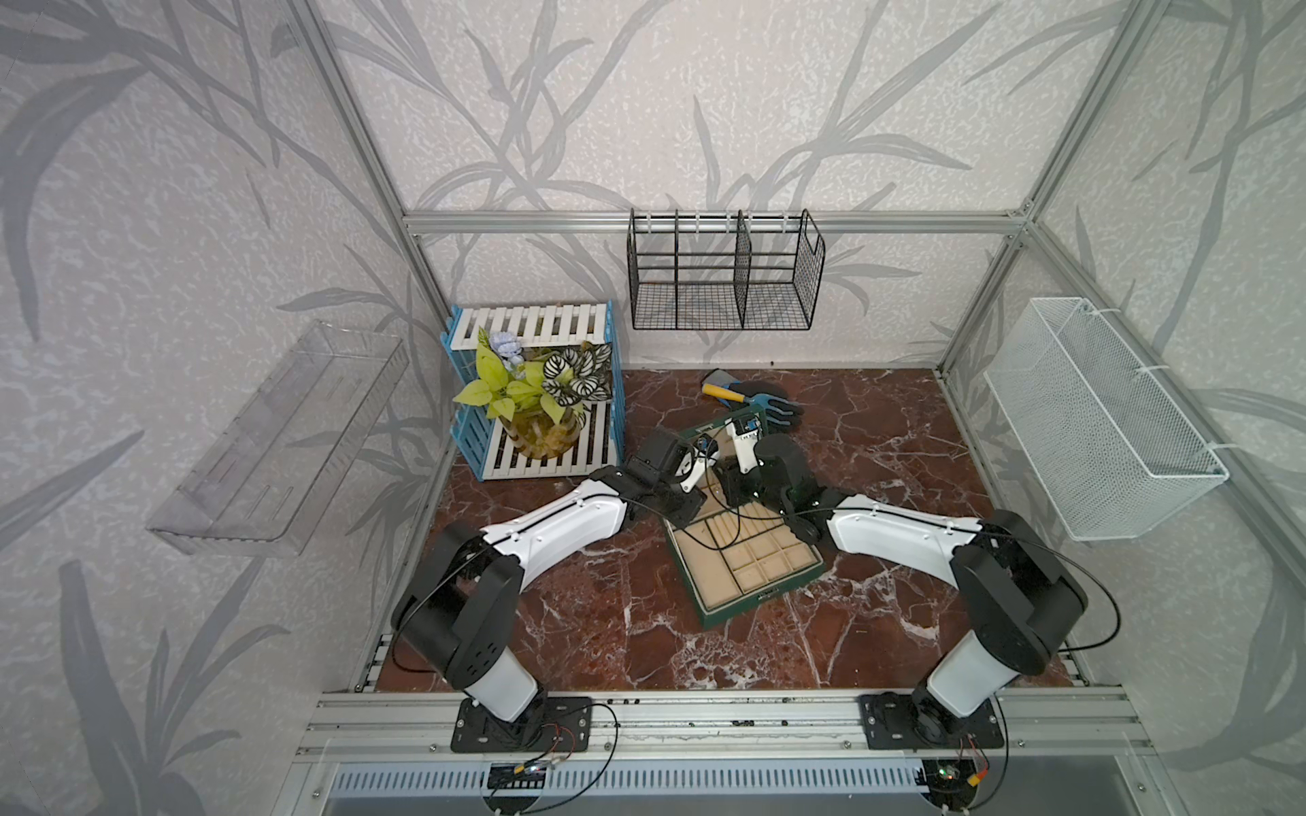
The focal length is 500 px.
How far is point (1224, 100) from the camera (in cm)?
63.5
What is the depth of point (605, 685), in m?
0.79
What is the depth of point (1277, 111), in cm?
58.1
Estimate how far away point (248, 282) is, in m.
0.65
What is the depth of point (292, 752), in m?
0.73
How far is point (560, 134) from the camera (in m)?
0.86
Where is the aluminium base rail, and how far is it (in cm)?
(648, 753), 73.4 cm
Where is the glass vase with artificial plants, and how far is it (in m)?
(539, 398), 0.851 m
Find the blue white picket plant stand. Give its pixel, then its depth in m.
(483, 440), 1.058 m
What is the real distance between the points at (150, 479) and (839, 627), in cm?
93.4
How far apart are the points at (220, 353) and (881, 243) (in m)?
1.09
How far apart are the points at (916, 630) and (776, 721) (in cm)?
28.2
